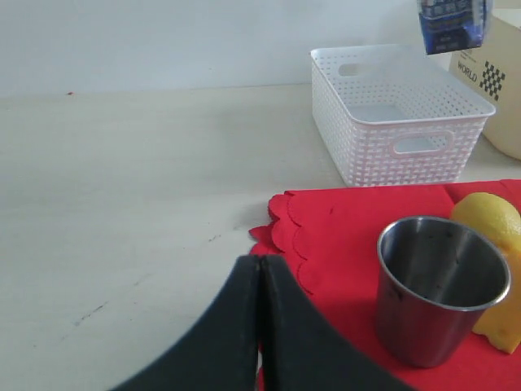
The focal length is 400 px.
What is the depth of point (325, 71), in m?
0.563
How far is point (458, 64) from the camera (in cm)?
57.2
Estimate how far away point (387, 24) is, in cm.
62.7
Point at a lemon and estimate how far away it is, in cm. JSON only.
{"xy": [483, 212], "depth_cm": 32.8}
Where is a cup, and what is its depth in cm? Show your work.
Location: (444, 273)
Opposite edges: (378, 335), (474, 231)
Size in the image = √((474 − 378)² + (335 − 231)²) = 142 px
Physical size ≈ 9.8 cm
Distance = focal length × physical size ÷ size in the image = 400 × 9.8 ÷ 142 = 27.6 cm
